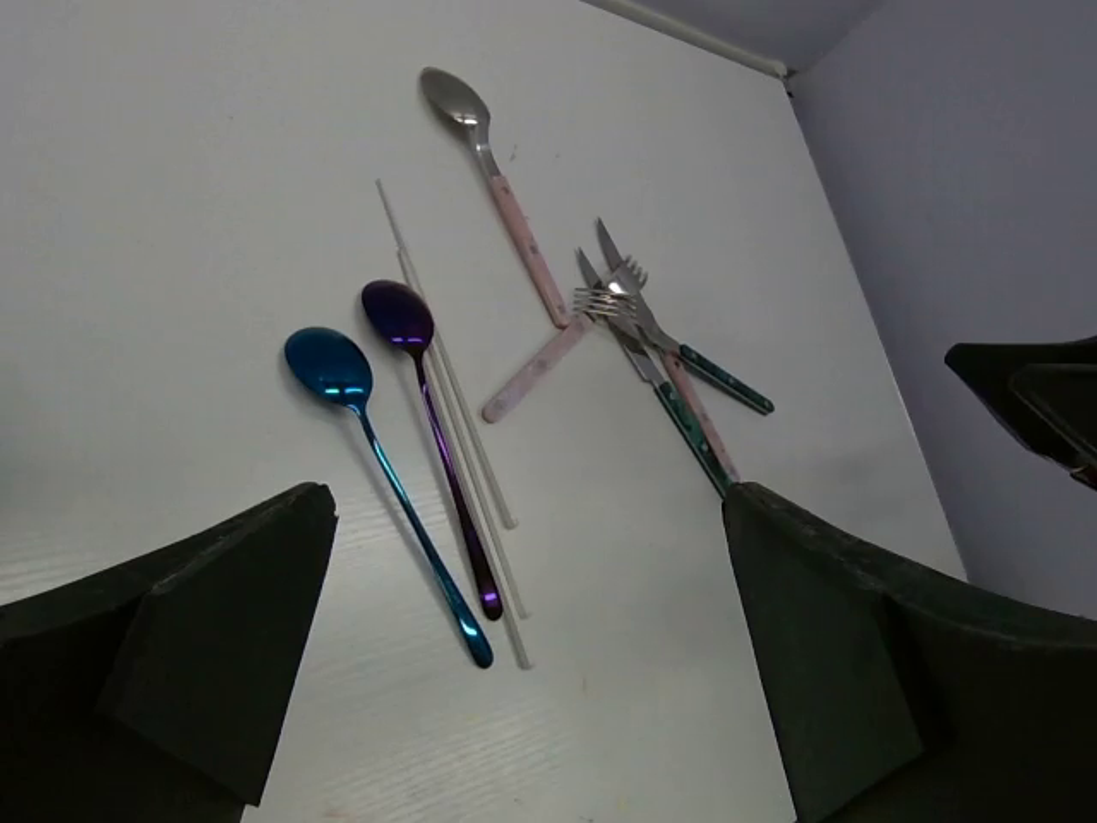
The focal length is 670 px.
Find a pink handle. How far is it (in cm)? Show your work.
Position in the image: (508, 206)
Edges: (493, 177), (566, 326)
Size in the image = √((566 − 493)² + (326 − 177)²) = 166 px
Real size ≈ 11.5 cm
Depth = focal length × real size ÷ size in the image = 670 × 11.5 ÷ 166 = 46.4 cm
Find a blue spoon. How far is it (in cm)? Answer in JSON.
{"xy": [326, 359], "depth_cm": 34.6}
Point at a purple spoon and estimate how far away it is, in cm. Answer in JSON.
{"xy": [398, 312], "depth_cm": 37.9}
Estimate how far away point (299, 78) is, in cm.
40.5
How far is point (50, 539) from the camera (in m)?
0.267
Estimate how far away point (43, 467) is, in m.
0.272
